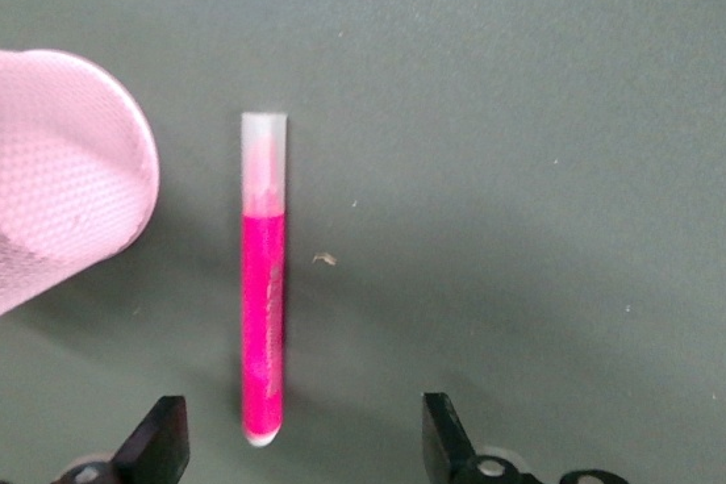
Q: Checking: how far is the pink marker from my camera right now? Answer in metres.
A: 0.176 m
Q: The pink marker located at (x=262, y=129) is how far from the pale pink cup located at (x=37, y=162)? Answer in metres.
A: 0.069 m
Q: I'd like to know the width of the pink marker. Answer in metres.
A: 0.014 m
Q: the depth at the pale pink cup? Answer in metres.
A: 0.139 m
